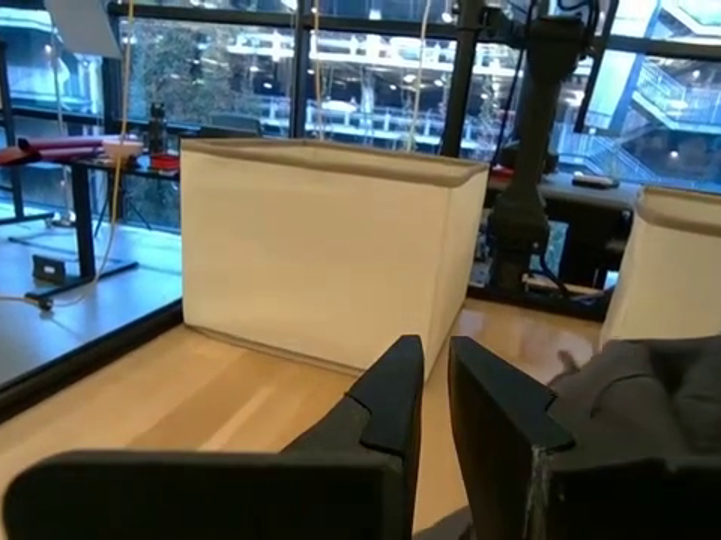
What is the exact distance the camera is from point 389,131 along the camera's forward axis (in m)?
3.234

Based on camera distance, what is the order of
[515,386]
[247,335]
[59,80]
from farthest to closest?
[59,80], [247,335], [515,386]

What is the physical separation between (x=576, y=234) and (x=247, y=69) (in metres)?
2.954

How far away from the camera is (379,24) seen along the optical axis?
3088mm

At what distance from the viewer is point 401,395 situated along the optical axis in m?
0.074

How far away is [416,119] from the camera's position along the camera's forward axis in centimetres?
314.9

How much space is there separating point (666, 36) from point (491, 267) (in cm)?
282.1

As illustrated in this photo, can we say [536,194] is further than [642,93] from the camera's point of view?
No

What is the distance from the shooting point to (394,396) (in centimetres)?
7.3

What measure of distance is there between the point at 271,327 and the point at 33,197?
403.1 centimetres

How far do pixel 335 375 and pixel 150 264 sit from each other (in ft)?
10.666

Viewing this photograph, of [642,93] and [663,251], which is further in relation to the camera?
[642,93]

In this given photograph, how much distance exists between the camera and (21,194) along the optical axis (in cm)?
373.9

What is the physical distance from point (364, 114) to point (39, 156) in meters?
1.863

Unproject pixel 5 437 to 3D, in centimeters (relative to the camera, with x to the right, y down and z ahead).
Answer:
(-25.8, 12.2, 35.9)

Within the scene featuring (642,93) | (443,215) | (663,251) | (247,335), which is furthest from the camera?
(642,93)

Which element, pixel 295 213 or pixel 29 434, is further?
pixel 295 213

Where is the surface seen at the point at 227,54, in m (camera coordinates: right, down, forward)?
(-0.906, -1.475, 3.359)

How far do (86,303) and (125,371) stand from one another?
101.62 inches

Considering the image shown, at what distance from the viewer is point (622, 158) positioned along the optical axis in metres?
2.915

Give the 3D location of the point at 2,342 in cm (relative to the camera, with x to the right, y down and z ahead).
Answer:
(-161.2, 32.8, 222.8)

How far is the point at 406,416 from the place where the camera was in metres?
0.068

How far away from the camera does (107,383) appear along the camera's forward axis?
441 mm
